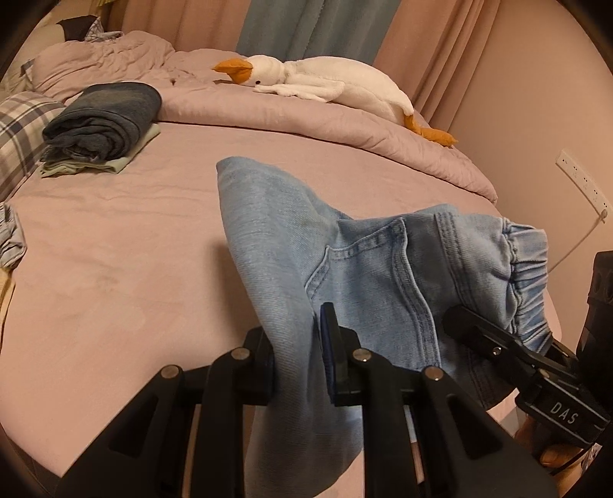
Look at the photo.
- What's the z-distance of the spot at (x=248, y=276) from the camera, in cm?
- 10.1cm
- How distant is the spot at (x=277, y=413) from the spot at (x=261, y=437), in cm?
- 1.6cm
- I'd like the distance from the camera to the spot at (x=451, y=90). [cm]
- 111.2cm
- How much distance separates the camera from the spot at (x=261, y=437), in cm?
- 7.5cm
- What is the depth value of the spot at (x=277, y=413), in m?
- 0.077m
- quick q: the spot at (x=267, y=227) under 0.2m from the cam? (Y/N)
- Y
